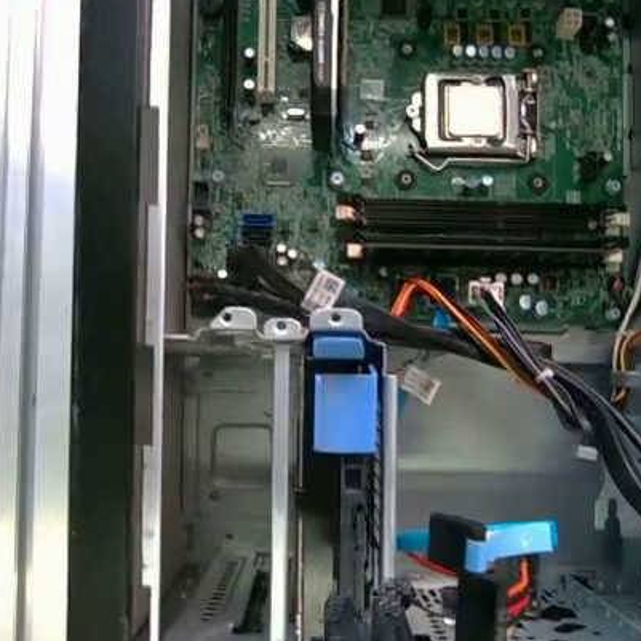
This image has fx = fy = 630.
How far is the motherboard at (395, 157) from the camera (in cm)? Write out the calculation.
True size ~ 24.4 cm
Edges: (194, 157), (624, 157)
Size in pixels = 624 - 194 = 430 px
Depth = focal length * true size / size in pixels = 630 * 24.4 / 430 = 35.7 cm
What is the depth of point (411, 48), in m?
0.356
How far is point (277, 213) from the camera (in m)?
0.352
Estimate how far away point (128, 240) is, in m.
0.193
